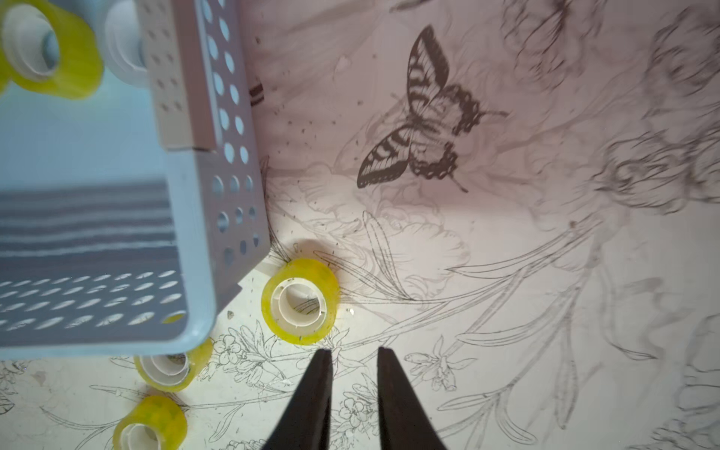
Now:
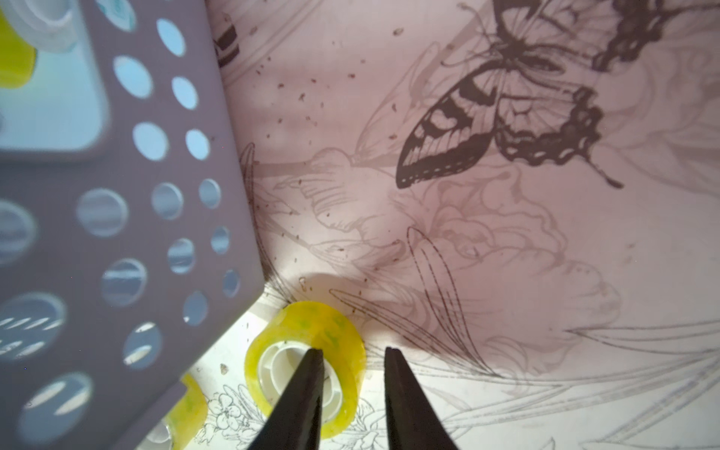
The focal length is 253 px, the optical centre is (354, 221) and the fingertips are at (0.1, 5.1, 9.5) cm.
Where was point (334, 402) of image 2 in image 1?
[317, 317]
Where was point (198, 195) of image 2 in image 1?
[244, 184]
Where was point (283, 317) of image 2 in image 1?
[285, 267]
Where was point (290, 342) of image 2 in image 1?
[295, 279]
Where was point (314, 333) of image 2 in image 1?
[310, 273]
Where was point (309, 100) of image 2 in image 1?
[307, 133]
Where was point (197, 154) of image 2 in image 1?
[244, 160]
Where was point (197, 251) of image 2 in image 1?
[244, 214]
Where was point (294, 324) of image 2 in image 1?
[296, 268]
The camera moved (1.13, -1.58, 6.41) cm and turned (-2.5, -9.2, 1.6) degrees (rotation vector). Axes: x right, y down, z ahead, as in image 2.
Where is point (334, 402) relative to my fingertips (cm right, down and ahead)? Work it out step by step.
In image 1: (317, 317)
Lens distortion: small
Corrected for the turn = (317, 317) rotated by (2.5, 9.2, -1.6) degrees = (361, 304)
Disparity in y = 304 − 402 = -98 px
Pixels from centre = 304 − 221 = 83 px
Depth = (focal length × move down − pixels from centre × move ahead) ÷ disparity = (253 × (-1.58) − 83 × 6.41) ÷ (-98) = (-399.74 − 532.03) ÷ (-98) = -931.77 ÷ (-98) = 9.5 cm
Right of the camera ≈ -0.7 cm
Down from the camera ≈ 6.4 cm
Offset = (right, down, depth) − fingertips = (-0.7, 6.4, 9.5) − (0.1, 5.1, 9.5) = (-0.8, 1.3, 0.0) cm
Would the fingertips close on that exact spot? maybe
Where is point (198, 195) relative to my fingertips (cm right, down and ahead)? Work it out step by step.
In image 1: (244, 184)
Lens distortion: small
Corrected for the turn = (244, 184) rotated by (2.5, 9.2, -1.6) degrees = (288, 177)
Disparity in x = 288 − 198 = 90 px
Pixels from centre = 288 − 354 = -66 px
Depth = (focal length × move right − pixels from centre × move ahead) ÷ disparity = (253 × 1.13 − (-66) × 6.41) ÷ 90 = (285.89 − (-423.06)) ÷ 90 = 708.95 ÷ 90 = 7.9 cm
Right of the camera = (x − centre x) × depth ÷ focal length = (198 − 354) × 7.9 ÷ 253 = -4.9 cm
Down from the camera = (y − centre y) × depth ÷ focal length = (195 − 221) × 7.9 ÷ 253 = -0.8 cm
Offset = (right, down, depth) − fingertips = (-4.9, -0.8, 7.9) − (0.1, 5.1, 9.5) = (-5.0, -5.9, -1.6) cm
Would the fingertips close on that exact spot? no
